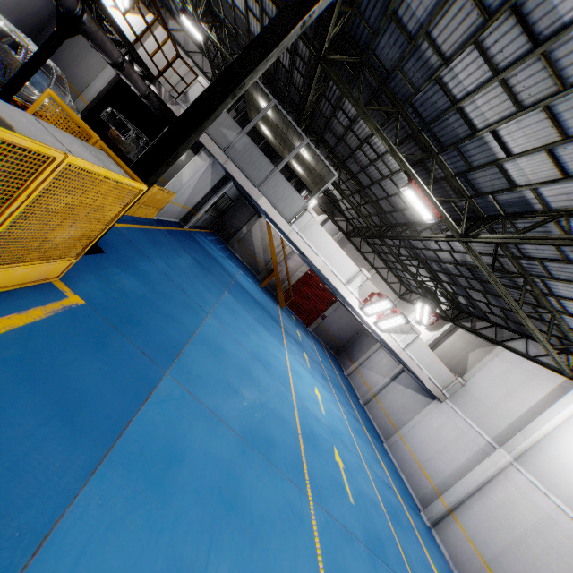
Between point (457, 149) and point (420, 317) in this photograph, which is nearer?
point (457, 149)

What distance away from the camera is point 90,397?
3783mm

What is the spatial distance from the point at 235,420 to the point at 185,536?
8.64 feet

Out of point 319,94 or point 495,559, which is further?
point 319,94

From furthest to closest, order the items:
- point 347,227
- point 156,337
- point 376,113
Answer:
point 347,227
point 376,113
point 156,337

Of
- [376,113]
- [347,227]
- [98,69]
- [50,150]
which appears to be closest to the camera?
[50,150]

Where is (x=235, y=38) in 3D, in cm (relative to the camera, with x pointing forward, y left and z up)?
(1522, 269, 1315)

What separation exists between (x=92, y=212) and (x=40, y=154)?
1.44 meters

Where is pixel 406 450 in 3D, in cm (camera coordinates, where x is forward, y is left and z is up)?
(1426, -599, -818)

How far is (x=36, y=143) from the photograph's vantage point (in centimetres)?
247

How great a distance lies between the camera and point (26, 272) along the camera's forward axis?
404 centimetres

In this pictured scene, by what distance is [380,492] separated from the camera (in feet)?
31.7

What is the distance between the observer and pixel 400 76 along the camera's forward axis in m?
8.41

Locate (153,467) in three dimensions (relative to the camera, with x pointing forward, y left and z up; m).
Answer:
(3.75, 1.74, -2.37)

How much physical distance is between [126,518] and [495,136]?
1037 cm

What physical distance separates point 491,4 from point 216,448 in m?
9.57

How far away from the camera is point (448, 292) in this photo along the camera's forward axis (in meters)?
18.3

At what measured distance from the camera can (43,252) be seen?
398cm

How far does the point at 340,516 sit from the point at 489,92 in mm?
10369

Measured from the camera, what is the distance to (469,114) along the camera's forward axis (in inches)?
296

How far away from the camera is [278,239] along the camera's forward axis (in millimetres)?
24797

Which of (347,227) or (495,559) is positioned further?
(347,227)

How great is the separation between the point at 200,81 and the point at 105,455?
1313 cm
